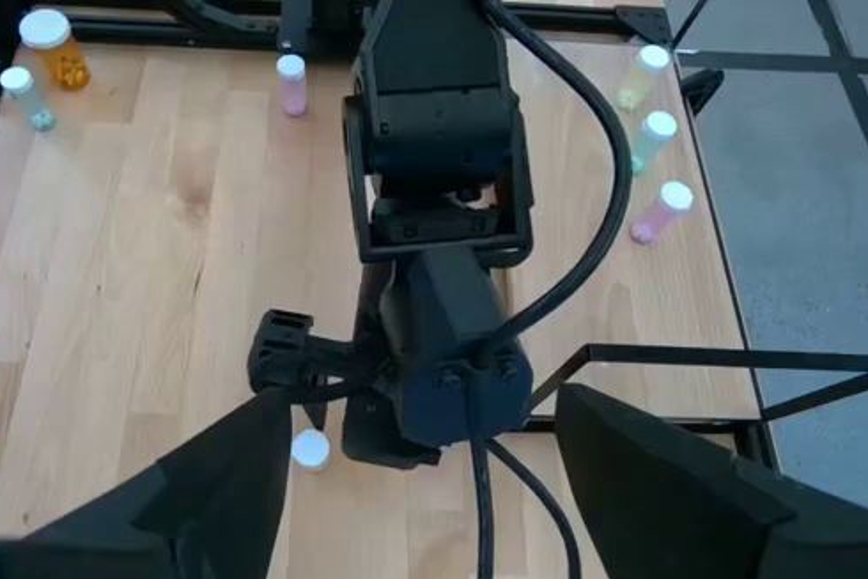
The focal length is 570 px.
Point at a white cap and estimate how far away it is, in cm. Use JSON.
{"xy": [43, 27], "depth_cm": 55.3}
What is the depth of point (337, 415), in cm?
48.7
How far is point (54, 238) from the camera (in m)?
0.537
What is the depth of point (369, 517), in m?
0.456
